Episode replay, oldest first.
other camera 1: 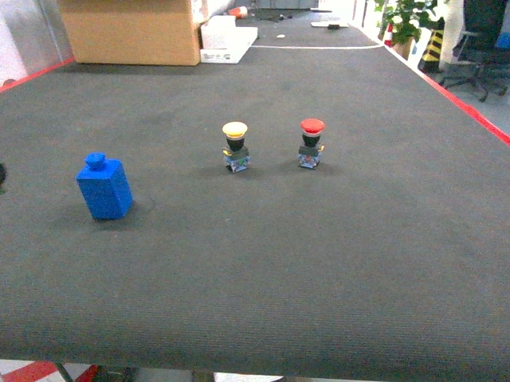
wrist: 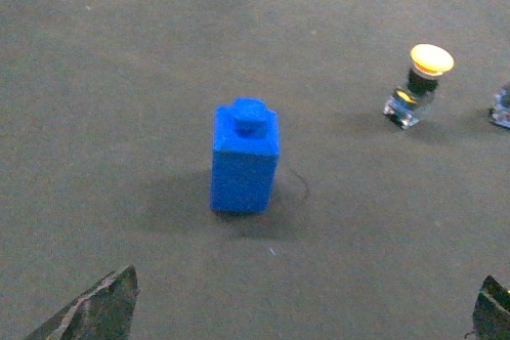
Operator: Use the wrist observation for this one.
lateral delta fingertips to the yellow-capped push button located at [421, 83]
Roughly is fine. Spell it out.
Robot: fourteen centimetres to the right
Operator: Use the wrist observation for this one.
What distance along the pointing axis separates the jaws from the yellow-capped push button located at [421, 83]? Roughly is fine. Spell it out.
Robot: thirty-three centimetres
